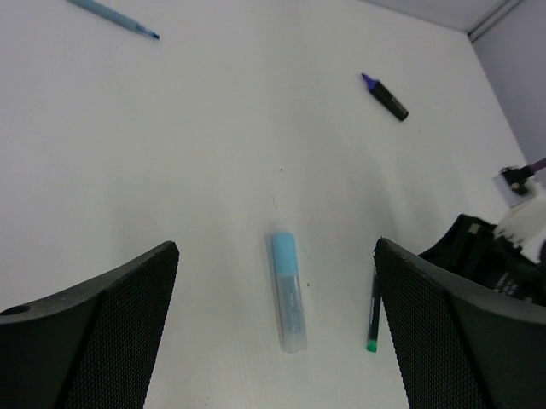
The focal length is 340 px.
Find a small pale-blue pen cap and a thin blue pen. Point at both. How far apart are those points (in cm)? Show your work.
Small pale-blue pen cap: pixel (283, 242), depth: about 34.6 cm
Thin blue pen: pixel (122, 19), depth: about 37.6 cm
Offset in the image plane: about 31.0 cm
Depth offset = 37.6 - 34.6 = 3.0 cm
Straight-line distance = sqrt(offset in the image plane^2 + depth offset^2) = sqrt(31.0^2 + 3.0^2) = 31.1 cm
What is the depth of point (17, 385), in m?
0.06
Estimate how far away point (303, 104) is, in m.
0.46
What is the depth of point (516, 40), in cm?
72.6
